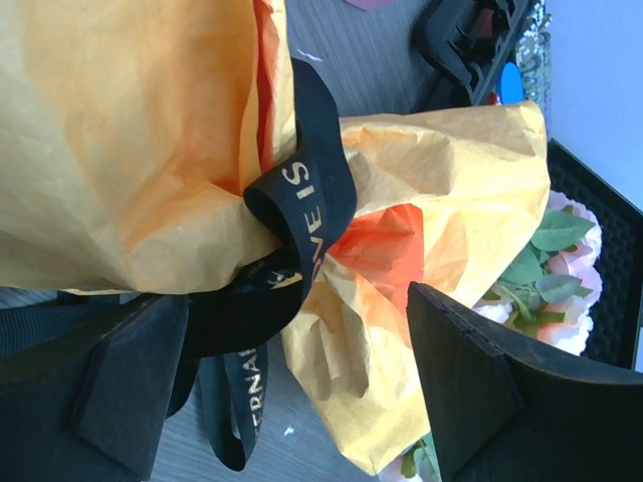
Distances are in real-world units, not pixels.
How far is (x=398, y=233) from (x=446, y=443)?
0.349 feet

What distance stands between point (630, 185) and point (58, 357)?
31.01 inches

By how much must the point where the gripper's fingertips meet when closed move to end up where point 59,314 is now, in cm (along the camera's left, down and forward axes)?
(8.5, 0.8, 0.3)

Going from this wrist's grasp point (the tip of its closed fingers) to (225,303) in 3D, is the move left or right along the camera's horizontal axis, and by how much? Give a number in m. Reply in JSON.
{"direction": "left", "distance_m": 0.022}

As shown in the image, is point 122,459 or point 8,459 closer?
point 8,459

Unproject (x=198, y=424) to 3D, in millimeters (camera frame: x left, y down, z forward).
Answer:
(64, 96, 223)

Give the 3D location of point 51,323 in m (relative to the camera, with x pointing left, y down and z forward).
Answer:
(0.097, 0.030, 0.150)

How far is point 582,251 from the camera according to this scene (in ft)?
1.14

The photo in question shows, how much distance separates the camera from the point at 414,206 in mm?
202

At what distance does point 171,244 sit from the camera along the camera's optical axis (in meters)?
0.12

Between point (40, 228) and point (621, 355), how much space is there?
623 mm

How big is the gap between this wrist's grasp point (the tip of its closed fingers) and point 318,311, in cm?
4.8

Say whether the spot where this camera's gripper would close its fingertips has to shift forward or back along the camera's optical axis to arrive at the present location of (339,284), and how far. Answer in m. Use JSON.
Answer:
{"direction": "forward", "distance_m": 0.033}

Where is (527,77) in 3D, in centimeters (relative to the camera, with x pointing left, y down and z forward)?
(-21.3, -16.9, 45.5)

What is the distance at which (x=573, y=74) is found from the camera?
0.56 m

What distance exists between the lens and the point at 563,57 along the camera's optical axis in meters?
0.55

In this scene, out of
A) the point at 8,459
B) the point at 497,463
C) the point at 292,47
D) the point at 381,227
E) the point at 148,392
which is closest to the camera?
the point at 8,459

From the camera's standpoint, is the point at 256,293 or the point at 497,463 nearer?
the point at 497,463

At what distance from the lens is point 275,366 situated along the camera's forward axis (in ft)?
0.88

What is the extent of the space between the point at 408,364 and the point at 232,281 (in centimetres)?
10.0

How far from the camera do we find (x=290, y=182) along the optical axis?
0.13 metres

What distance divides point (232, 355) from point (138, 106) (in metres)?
0.15

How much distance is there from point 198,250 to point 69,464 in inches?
2.42

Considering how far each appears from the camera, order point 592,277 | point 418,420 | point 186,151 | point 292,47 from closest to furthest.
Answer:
point 186,151
point 418,420
point 292,47
point 592,277

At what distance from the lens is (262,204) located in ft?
0.42

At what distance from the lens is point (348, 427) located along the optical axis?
210 mm

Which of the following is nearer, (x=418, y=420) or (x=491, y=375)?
(x=491, y=375)
